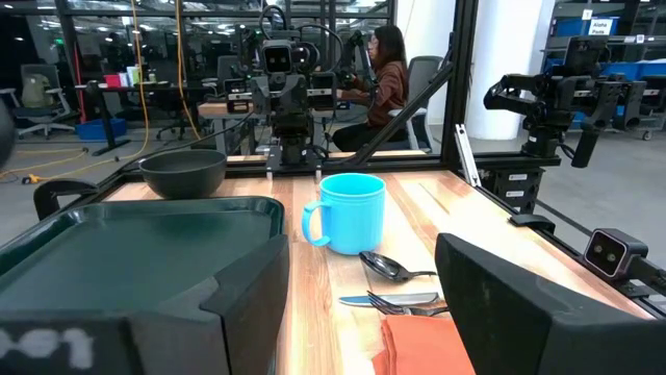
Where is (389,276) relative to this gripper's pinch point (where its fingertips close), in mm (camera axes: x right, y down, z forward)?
(52, 79, 275)

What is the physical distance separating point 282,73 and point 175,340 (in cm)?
57.6

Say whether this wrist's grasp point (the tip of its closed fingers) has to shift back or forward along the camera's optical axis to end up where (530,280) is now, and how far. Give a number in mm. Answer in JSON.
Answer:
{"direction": "back", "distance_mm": 38}

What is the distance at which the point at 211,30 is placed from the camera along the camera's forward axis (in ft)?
13.60

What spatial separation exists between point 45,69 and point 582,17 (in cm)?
670.9

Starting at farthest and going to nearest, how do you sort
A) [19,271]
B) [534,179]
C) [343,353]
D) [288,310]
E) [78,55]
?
1. [78,55]
2. [534,179]
3. [19,271]
4. [288,310]
5. [343,353]

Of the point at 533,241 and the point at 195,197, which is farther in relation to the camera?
the point at 195,197

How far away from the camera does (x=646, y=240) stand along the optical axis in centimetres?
219.1

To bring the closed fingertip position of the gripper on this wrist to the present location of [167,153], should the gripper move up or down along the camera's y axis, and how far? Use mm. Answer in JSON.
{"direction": "up", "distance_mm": 91}

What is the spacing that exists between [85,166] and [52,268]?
360.5 centimetres

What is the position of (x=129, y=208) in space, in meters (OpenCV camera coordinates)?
(-0.340, 0.030, 0.554)

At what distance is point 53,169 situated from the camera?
10.558 ft

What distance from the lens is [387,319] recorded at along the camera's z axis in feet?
1.01

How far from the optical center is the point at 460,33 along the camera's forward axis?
0.69 m

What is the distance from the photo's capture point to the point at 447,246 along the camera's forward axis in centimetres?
9.6

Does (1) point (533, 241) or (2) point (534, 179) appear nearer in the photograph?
(1) point (533, 241)

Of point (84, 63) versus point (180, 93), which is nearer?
point (180, 93)

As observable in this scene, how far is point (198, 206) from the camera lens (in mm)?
568

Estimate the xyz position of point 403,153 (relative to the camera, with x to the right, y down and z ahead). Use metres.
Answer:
(0.179, -0.097, 0.886)

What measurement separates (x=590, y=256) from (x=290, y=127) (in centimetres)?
55.9

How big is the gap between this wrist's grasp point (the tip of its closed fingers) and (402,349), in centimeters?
20.6

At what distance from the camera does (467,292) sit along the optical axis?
0.281 feet

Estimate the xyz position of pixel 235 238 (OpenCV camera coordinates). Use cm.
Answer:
(-14.4, 6.9, 48.8)

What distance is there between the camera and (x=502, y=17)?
3.70 metres

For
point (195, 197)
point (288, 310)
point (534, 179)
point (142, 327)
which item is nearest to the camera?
point (142, 327)

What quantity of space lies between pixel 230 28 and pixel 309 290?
14.800 ft

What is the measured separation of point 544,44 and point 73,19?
5.72 metres
